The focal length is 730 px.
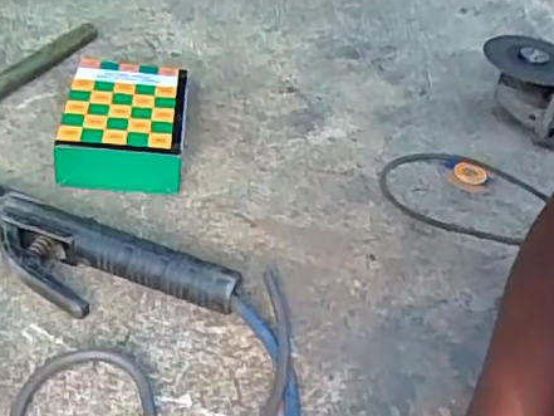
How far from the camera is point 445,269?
655mm

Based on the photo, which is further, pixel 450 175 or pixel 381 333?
pixel 450 175

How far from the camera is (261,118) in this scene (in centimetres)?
78.9

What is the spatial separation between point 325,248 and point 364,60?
349mm

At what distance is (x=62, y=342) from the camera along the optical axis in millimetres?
532

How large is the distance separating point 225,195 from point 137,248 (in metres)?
0.139

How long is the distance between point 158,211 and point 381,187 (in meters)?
0.223

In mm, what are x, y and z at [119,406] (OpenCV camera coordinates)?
(-108, 137, 500)

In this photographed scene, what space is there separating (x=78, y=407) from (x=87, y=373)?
0.091 feet

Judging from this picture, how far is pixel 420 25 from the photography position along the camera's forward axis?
3.322ft

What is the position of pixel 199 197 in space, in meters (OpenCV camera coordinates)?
(-0.072, -0.009, 0.673)

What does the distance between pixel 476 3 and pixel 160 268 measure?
0.755 m

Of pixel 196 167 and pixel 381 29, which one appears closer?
pixel 196 167

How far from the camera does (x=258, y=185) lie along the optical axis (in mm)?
700

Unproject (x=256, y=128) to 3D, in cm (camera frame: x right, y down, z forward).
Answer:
(-2.1, -8.3, 77.0)

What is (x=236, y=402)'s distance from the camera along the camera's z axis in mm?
518

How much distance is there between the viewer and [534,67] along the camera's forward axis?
79.1 centimetres

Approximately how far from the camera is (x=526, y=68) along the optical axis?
791mm

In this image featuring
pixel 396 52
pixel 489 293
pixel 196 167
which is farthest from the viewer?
pixel 396 52

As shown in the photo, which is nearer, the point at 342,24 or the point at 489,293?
the point at 489,293

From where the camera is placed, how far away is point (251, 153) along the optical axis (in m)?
0.741

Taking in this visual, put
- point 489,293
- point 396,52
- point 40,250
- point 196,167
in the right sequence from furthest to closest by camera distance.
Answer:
point 396,52
point 196,167
point 489,293
point 40,250

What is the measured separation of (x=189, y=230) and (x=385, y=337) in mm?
189
